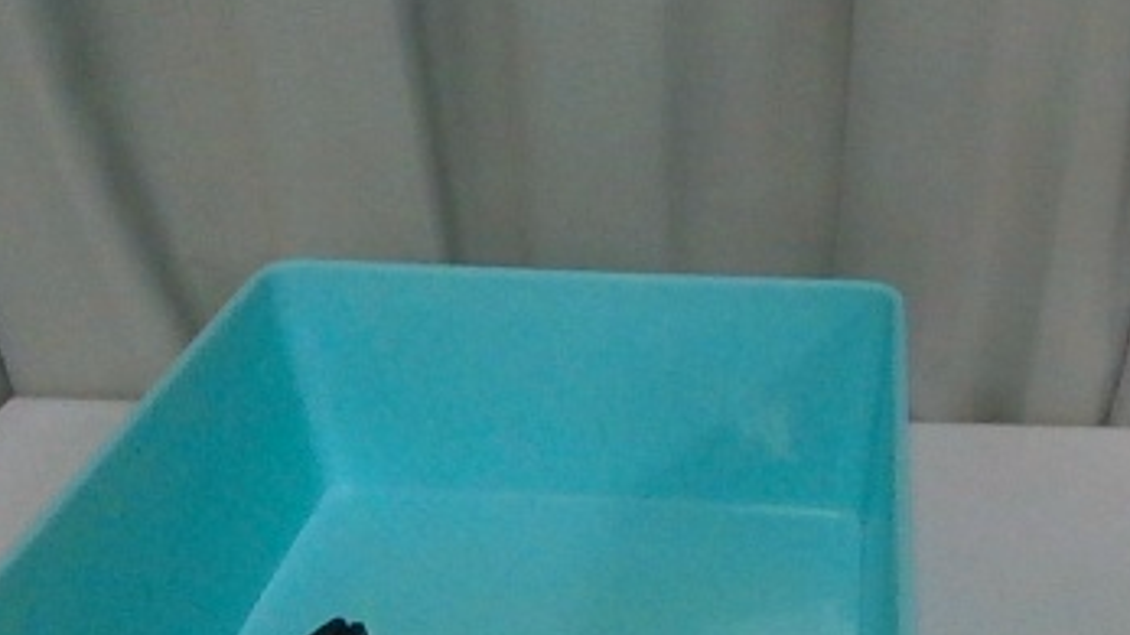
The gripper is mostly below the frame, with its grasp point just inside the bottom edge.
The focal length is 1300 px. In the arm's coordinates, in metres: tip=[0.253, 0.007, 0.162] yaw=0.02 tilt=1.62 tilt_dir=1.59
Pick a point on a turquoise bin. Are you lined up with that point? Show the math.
Turquoise bin: at (604, 503)
Spot straight below the gripper: below the picture
Error right in the picture ≈ -0.065 m
Error up in the picture ≈ 0.358 m
Picture right, in the arm's axes = (cos(yaw), sin(yaw)) = (cos(0.02), sin(0.02)) = (1.000, 0.020)
Picture up, in the arm's axes = (-sin(yaw), cos(yaw)) = (-0.020, 1.000)
Move = error right × picture right + error up × picture up = -0.065 × (1.000, 0.020) + 0.358 × (-0.020, 1.000) = (-0.072, 0.357) m
Target = tip + move = (0.253, 0.007) + (-0.072, 0.357) = (0.181, 0.364) m
Length of the move = √((-0.072)² + 0.357²) = 0.364 m
Lined up (within 0.02 m)? 0.364 ≥ 0.02, so no
